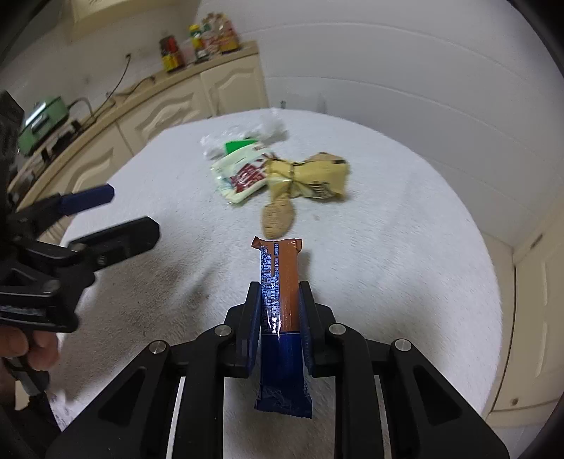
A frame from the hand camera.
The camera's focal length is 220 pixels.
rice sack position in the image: no rice sack visible
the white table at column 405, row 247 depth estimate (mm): 139
